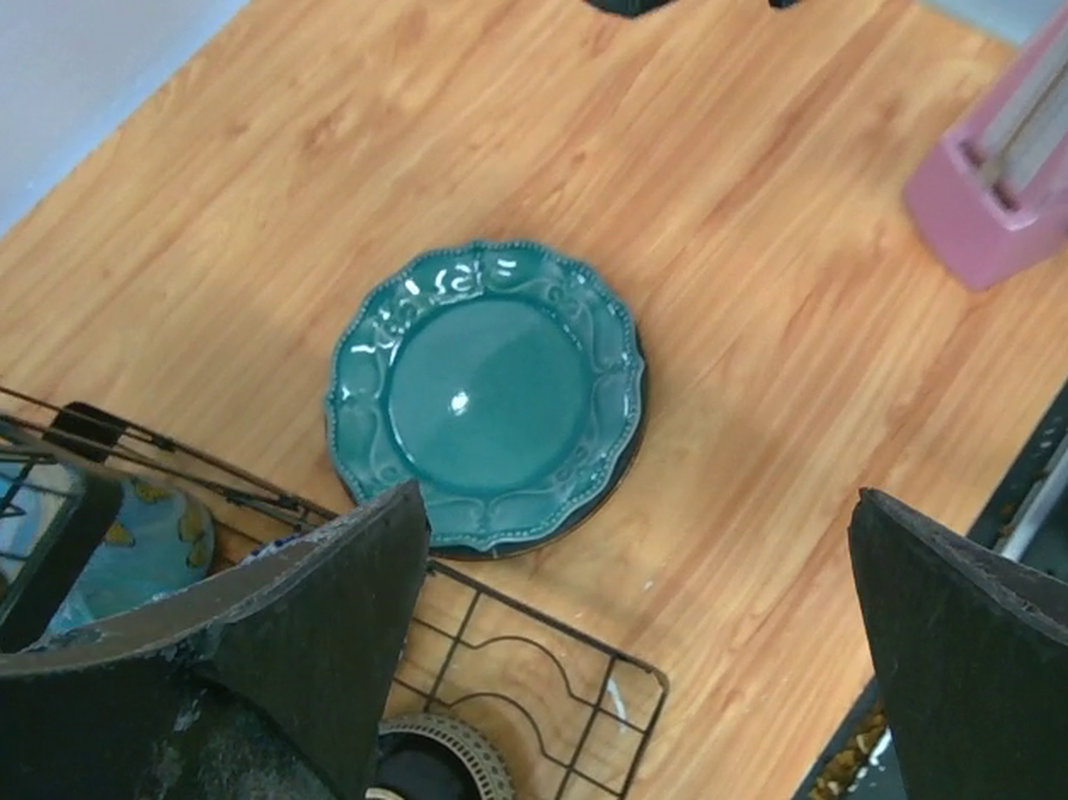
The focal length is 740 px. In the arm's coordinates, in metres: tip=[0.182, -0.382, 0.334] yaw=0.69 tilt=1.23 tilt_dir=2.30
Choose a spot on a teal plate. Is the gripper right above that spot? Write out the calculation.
Teal plate: at (484, 395)
Spot straight below the gripper: (689, 616)
Error right in the image ≈ -0.132 m
Error up in the image ≈ 0.137 m
Image right, in the arm's axes = (cos(yaw), sin(yaw)) = (cos(0.69), sin(0.69)) = (0.771, 0.637)
Image up, in the arm's axes = (-sin(yaw), cos(yaw)) = (-0.637, 0.771)
Move = error right · image right + error up · image up = -0.132 · (0.771, 0.637) + 0.137 · (-0.637, 0.771) = (-0.189, 0.022) m
Goal = tip + move = (0.182, -0.382) + (-0.189, 0.022) = (-0.007, -0.360) m
Distance to move = √((-0.189)² + 0.022²) = 0.190 m
Lined up (within 0.02 m)? 0.190 ≥ 0.02, so no
